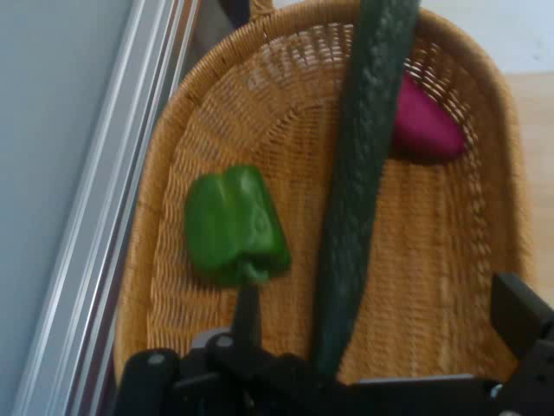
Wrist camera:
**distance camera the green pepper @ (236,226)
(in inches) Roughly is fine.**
14in, roughly.

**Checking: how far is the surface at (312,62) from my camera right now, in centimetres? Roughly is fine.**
Its depth is about 43cm.

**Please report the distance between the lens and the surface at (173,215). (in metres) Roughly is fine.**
Estimated at 0.40m.

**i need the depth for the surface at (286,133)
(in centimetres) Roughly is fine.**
Looks like 44cm.

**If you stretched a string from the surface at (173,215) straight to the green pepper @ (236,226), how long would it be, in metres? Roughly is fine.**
The distance is about 0.07m.

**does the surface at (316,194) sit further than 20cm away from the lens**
yes

